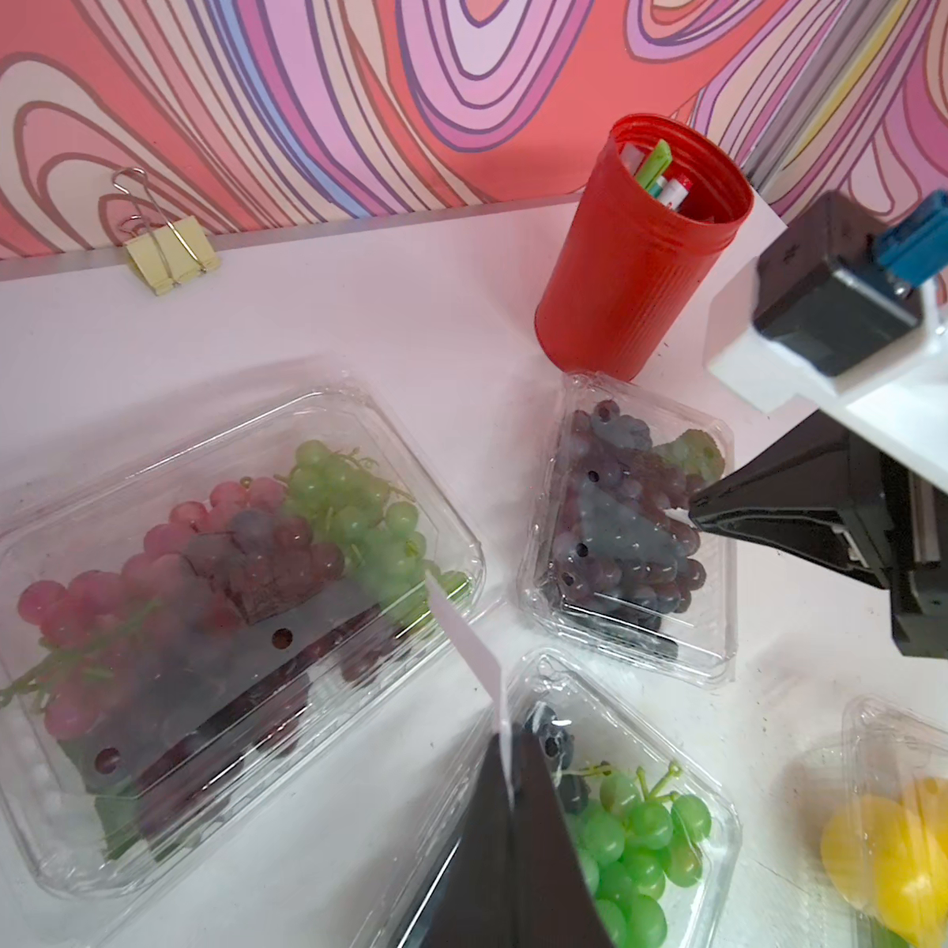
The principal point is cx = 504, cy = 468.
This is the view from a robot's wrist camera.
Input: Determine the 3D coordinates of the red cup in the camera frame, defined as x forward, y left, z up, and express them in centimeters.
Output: 35.1, -8.7, 13.2
